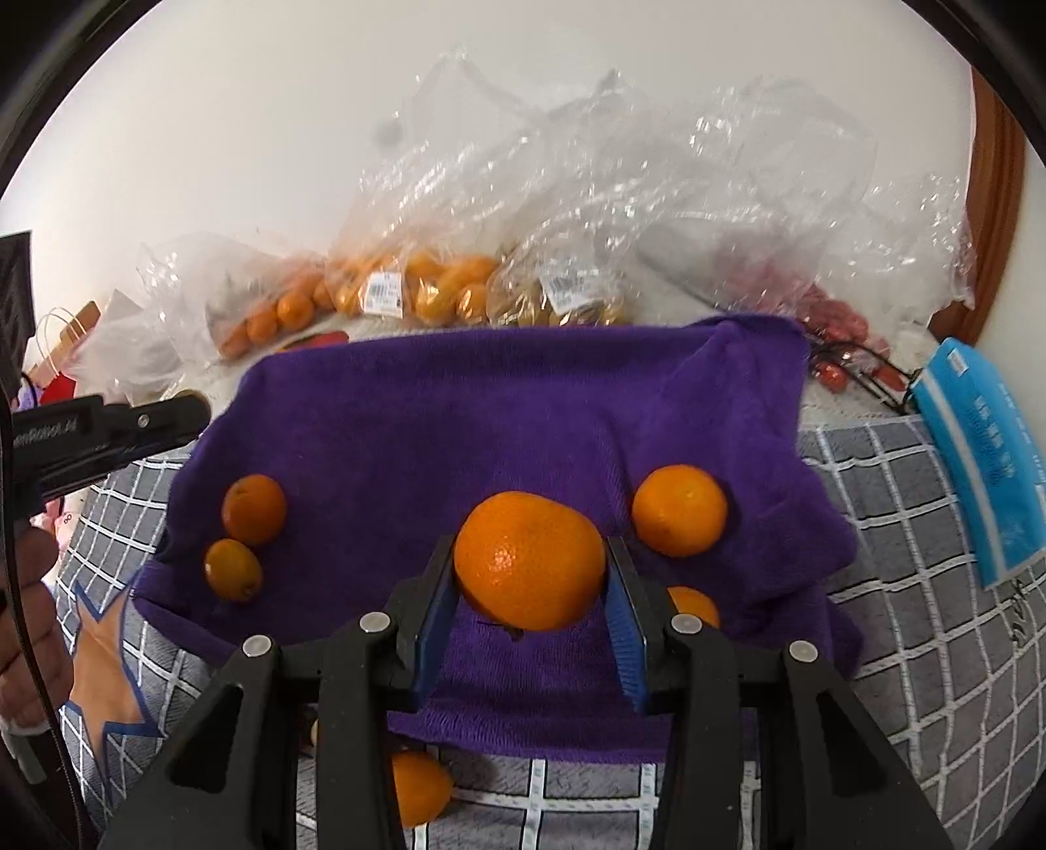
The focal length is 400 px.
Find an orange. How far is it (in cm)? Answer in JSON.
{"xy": [528, 556], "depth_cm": 9.5}
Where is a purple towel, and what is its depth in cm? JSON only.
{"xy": [383, 441], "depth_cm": 22.9}
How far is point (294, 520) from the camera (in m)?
0.196
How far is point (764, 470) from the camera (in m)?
0.158
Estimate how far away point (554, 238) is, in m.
0.256
